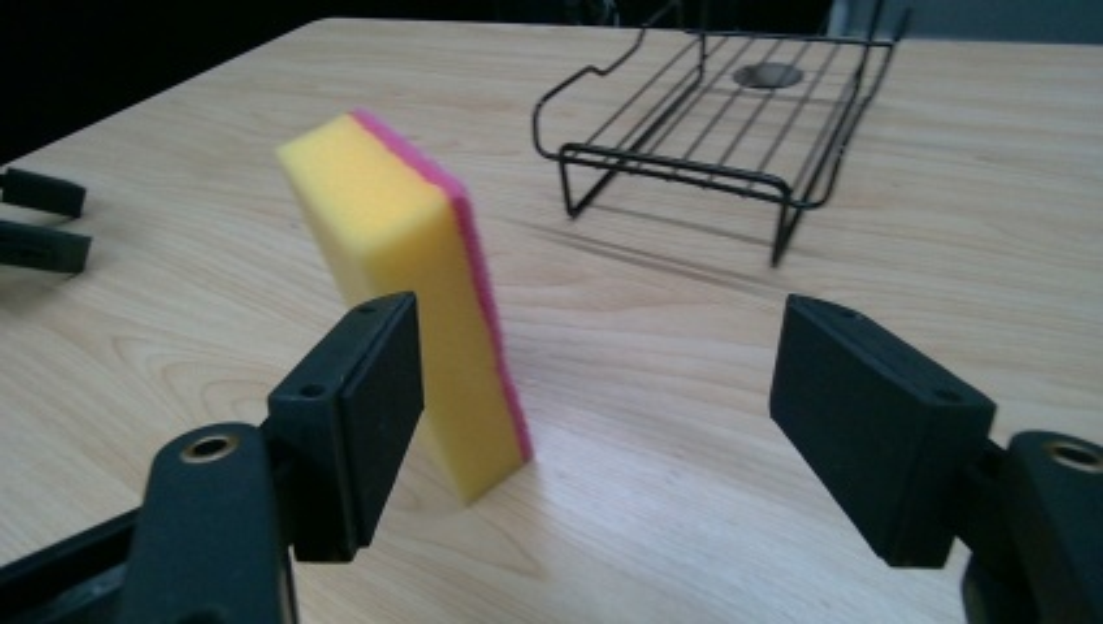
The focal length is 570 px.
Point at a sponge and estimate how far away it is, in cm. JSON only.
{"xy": [383, 204], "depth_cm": 12.6}
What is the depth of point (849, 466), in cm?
8.2
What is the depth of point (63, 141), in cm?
49.2
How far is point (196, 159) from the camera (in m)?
0.428
